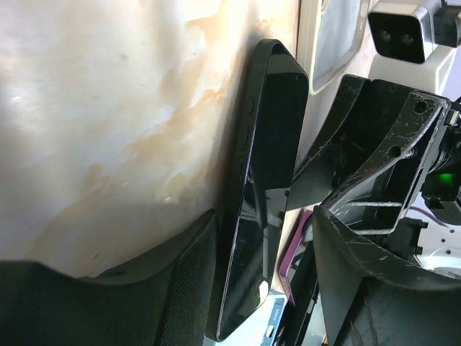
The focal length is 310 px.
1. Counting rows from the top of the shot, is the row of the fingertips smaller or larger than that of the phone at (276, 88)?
larger
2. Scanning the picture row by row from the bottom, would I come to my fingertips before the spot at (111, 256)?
no
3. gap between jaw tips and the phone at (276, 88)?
roughly 6.0 cm
